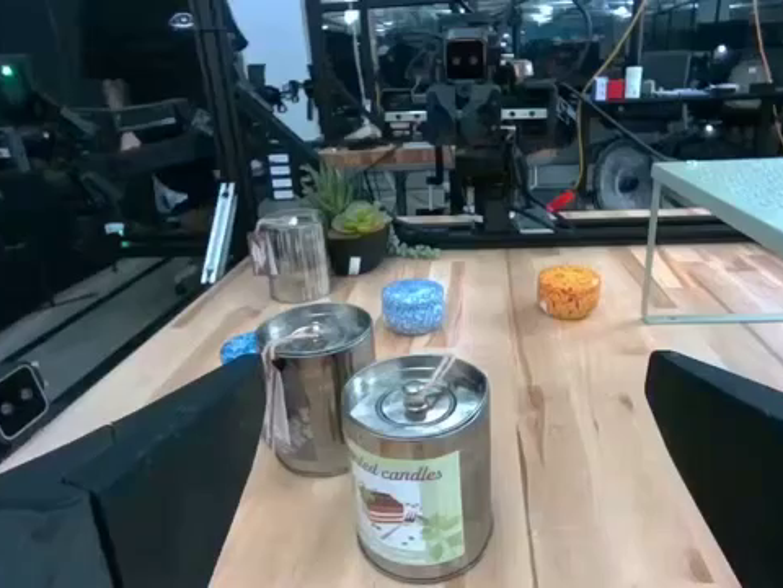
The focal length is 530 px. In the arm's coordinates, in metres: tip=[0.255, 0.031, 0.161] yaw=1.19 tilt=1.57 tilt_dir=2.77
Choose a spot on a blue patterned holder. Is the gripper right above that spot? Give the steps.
Blue patterned holder: at (413, 296)
Where the gripper would land: below the picture
Gap right in the picture ≈ -0.032 m
Gap up in the picture ≈ 0.376 m
Picture right, in the arm's axes = (cos(yaw), sin(yaw)) = (cos(1.19), sin(1.19)) = (0.372, 0.928)
Picture up, in the arm's axes = (-sin(yaw), cos(yaw)) = (-0.928, 0.372)
Move = gap right × picture right + gap up × picture up = -0.032 × (0.372, 0.928) + 0.376 × (-0.928, 0.372) = (-0.361, 0.110) m
New position = tip + move = (0.255, 0.031) + (-0.361, 0.110) = (-0.106, 0.141) m
Length of the move = √((-0.361)² + 0.110²) = 0.377 m
Lined up (within 0.02 m)? 0.377 ≥ 0.02, so no
